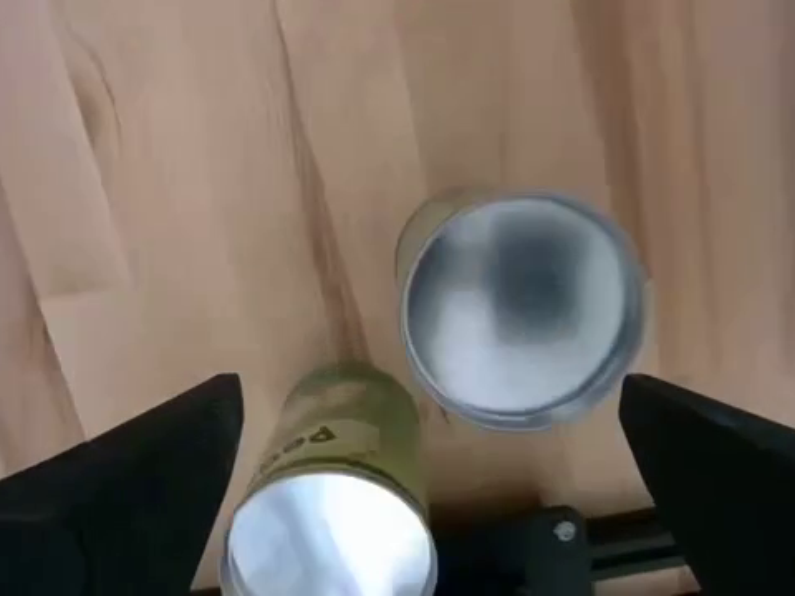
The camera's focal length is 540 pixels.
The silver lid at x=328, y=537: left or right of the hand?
left
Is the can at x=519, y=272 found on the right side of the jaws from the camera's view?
yes
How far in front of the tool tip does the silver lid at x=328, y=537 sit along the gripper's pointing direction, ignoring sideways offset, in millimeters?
27 millimeters
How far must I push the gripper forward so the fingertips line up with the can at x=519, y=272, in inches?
1.2 inches
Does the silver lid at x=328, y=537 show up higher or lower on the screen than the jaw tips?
lower
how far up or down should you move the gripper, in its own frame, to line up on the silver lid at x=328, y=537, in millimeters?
down 64 millimeters
